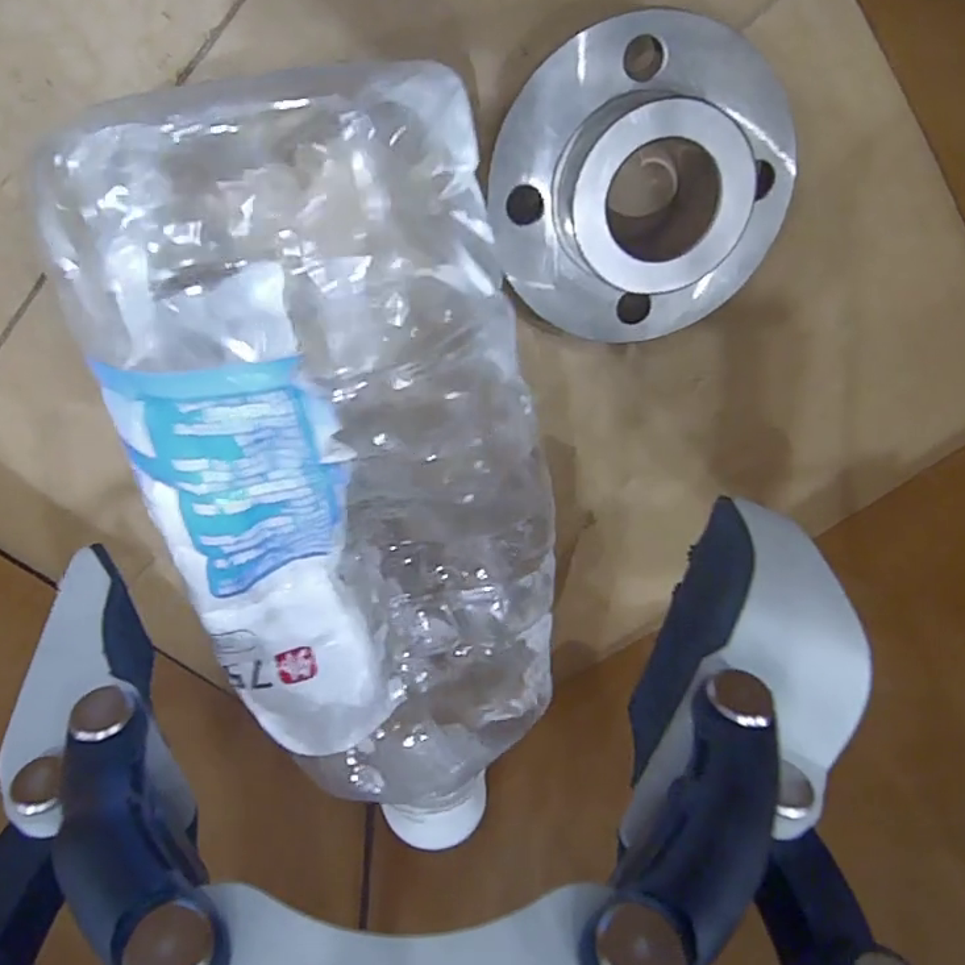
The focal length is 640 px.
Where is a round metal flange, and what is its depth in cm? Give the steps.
Location: (643, 171)
Endpoints: (553, 323), (730, 28)
Span in pixels = sqrt((730 - 553)**2 + (323 - 28)**2) = 344 px
Physical span ~ 5.9 cm
Depth = focal length * physical span / span in pixels = 640 * 5.9 / 344 = 11.0 cm
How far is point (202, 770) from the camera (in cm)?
18.2
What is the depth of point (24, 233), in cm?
12.9
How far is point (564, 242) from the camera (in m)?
0.120
